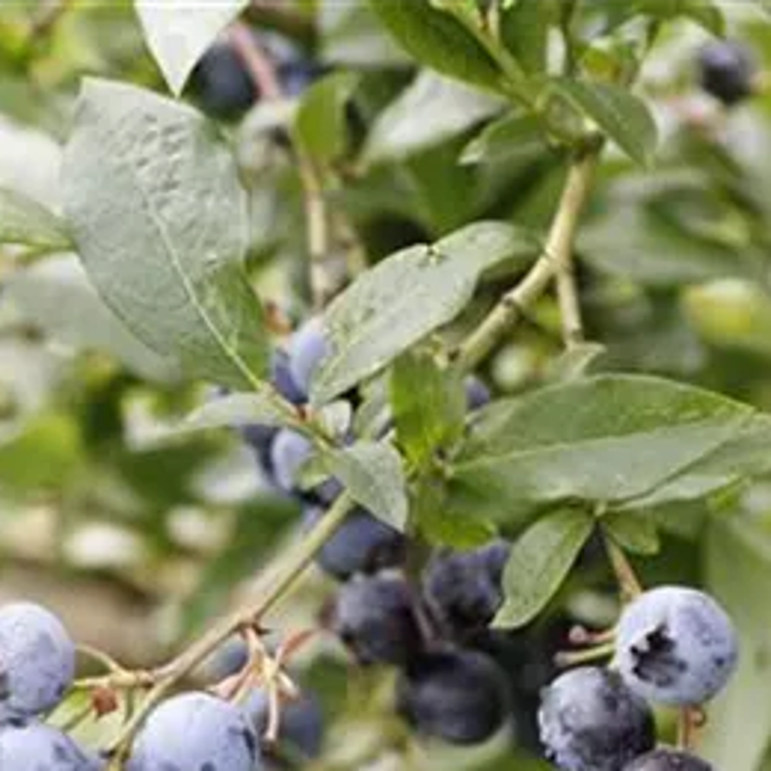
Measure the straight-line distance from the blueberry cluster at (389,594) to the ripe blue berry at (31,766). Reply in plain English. Straight-line distance, the blueberry cluster at (389,594) to the ripe blue berry at (31,766): 8.0 centimeters.
